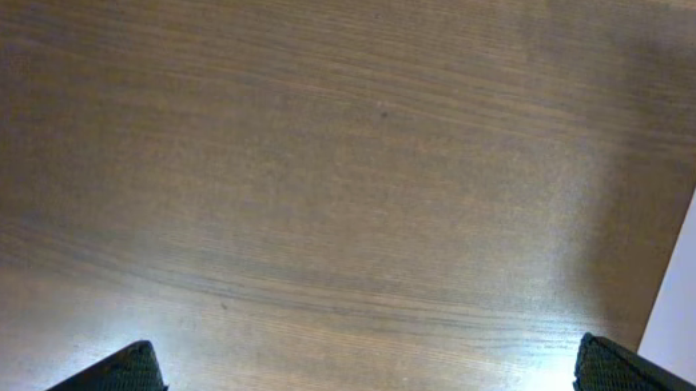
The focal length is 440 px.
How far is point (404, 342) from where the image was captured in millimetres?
342

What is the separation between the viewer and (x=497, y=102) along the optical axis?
1.014 feet

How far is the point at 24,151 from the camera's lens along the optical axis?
34.5 cm

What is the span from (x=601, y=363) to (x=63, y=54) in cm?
38.4

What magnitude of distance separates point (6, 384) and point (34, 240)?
0.134 meters

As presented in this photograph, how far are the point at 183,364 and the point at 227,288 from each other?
0.079 meters

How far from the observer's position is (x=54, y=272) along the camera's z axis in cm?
35.8

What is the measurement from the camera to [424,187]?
323 mm

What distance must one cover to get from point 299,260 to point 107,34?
8.54 inches

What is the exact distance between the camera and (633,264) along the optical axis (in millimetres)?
317

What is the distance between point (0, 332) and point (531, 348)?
436mm

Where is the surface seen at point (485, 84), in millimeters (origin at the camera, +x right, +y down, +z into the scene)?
(99, -80, 308)

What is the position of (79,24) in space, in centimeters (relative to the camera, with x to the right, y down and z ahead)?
(-19.4, -12.3, 32.7)

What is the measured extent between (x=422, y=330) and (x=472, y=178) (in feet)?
0.415

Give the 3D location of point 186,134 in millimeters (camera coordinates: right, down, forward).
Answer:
(-120, -46, 332)

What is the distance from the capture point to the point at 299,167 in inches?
12.93

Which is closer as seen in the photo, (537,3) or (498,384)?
(537,3)

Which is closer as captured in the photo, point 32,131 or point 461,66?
point 461,66

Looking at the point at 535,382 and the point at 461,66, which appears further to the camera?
the point at 535,382

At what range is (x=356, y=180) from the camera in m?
0.326

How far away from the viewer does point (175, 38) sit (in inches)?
12.70
